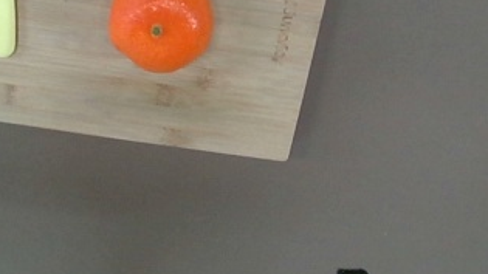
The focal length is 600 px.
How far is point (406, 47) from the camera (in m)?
0.480
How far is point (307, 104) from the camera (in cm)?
49.5
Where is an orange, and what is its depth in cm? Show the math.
Position in the image: (161, 17)
Endpoints: (109, 20), (213, 20)
Size in pixels = 213 − 109 = 104 px
Physical size ≈ 7.1 cm
Depth = focal length × physical size / size in pixels = 600 × 7.1 / 104 = 41.0 cm
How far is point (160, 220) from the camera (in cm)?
52.9
